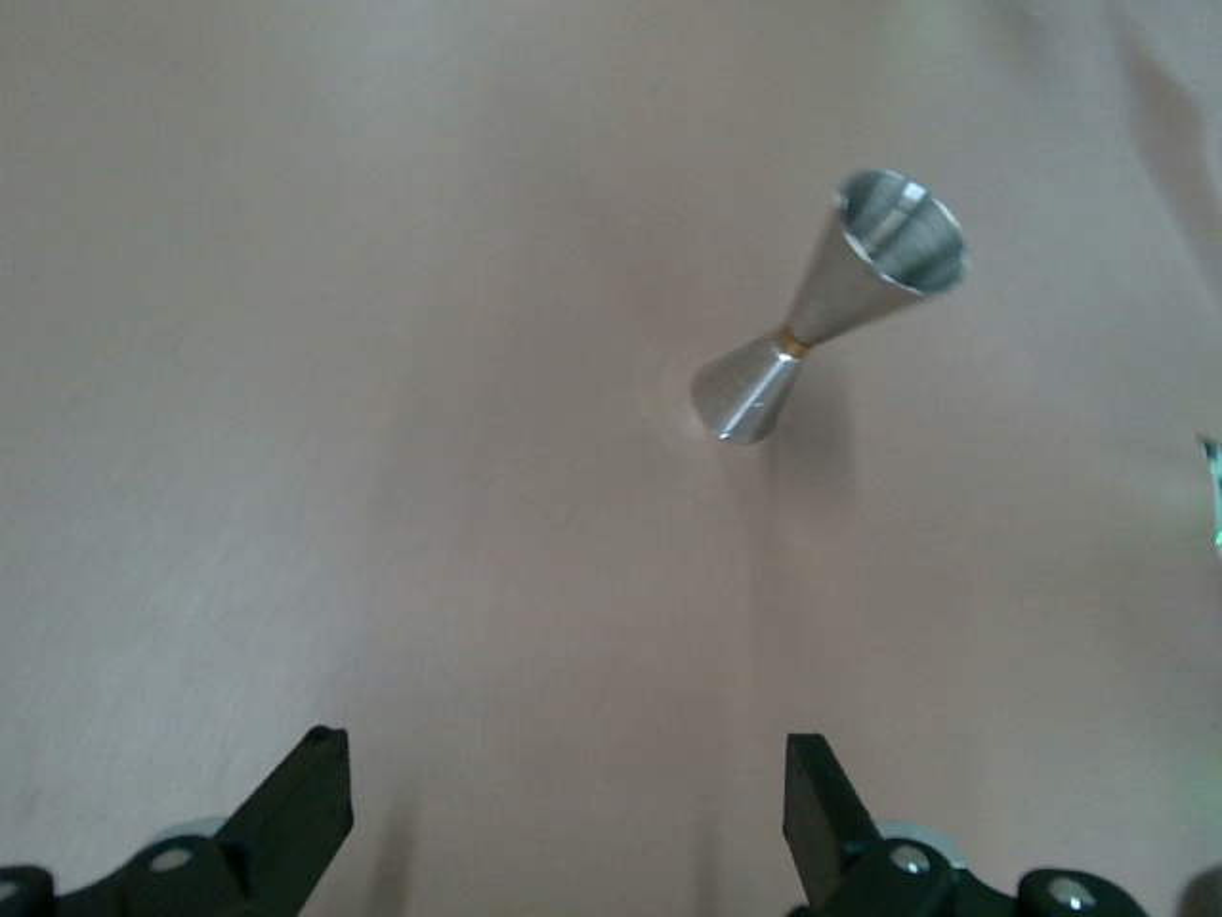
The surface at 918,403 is 0 cm above the table.
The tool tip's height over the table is 8 cm.
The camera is 25 cm above the table.
